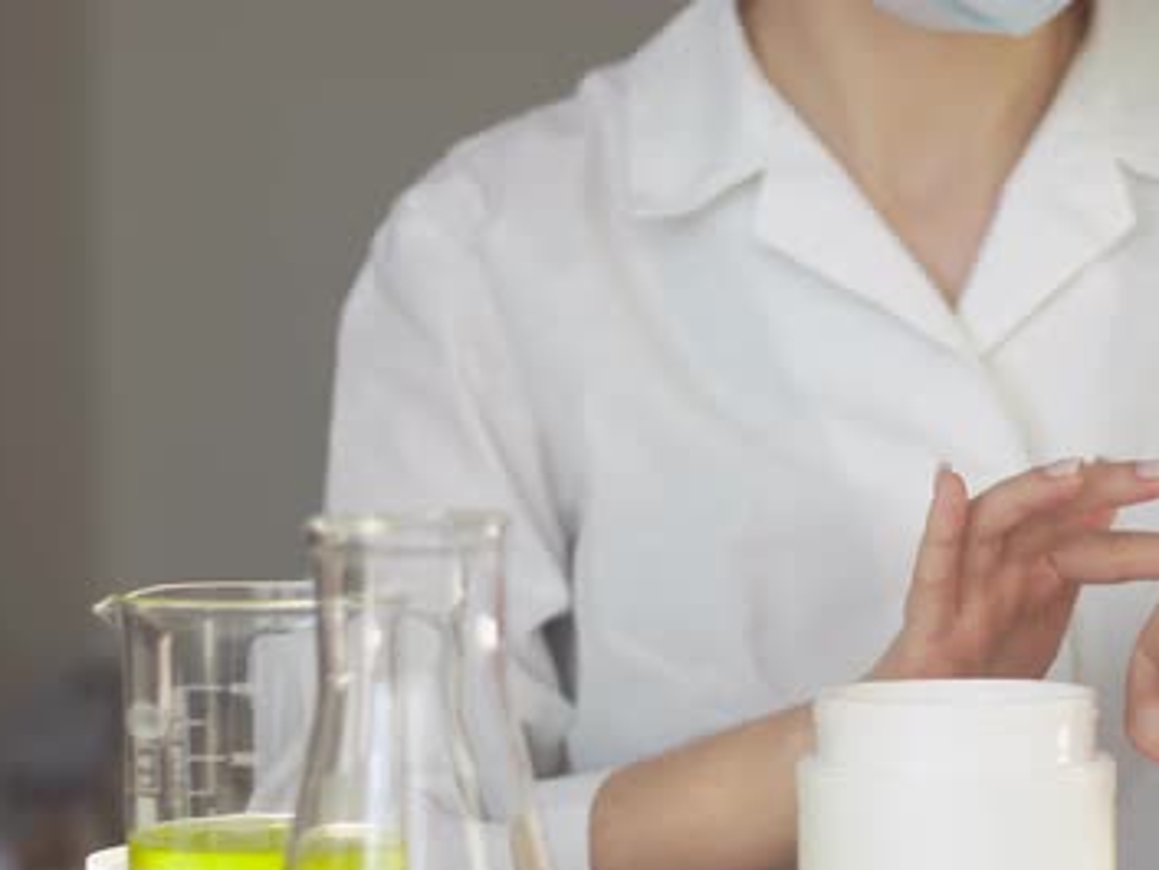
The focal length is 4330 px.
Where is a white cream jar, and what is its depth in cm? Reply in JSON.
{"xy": [957, 825], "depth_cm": 124.3}
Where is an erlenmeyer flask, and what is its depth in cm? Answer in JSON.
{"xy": [418, 799], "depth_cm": 115.6}
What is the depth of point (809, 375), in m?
1.676
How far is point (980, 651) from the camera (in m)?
1.449
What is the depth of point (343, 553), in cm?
115.0
